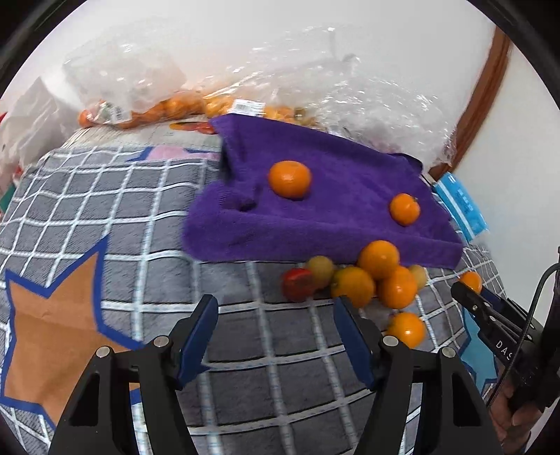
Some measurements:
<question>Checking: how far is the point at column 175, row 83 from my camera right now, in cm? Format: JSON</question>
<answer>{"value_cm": 23.2}</answer>
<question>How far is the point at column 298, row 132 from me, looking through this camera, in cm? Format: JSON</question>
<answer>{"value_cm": 28.1}</answer>
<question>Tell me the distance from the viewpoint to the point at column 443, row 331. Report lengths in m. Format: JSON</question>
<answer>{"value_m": 0.164}</answer>
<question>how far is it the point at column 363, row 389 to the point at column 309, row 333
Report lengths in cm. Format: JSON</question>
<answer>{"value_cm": 5.9}</answer>
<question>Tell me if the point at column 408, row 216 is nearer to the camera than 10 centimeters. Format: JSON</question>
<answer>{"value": false}</answer>
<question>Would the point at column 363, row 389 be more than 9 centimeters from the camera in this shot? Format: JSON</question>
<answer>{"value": true}</answer>
